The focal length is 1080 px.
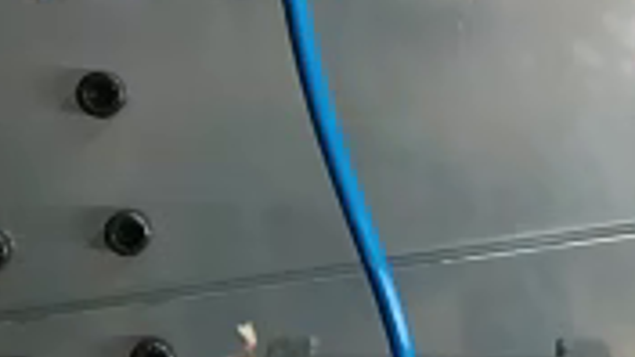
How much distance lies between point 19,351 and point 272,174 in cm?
7.0

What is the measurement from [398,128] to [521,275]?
0.044 m

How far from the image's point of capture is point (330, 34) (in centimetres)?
23.8

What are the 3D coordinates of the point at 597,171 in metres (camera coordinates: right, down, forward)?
(0.063, -0.002, 0.242)

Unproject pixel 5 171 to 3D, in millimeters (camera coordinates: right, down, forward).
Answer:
(-67, -1, 244)

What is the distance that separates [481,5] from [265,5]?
0.047 meters

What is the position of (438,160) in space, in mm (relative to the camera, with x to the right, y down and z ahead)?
(27, -4, 242)

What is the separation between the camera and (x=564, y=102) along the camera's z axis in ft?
0.786

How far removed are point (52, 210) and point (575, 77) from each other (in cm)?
11.9

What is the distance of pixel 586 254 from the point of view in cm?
24.4

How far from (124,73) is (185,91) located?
1.3 cm

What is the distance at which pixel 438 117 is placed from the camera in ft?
0.789

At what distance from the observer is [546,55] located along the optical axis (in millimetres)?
238

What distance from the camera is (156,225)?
245 mm

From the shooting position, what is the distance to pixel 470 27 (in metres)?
0.237

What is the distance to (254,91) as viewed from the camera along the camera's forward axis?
0.789 ft

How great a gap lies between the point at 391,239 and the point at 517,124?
0.126ft

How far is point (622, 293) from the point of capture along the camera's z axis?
246mm
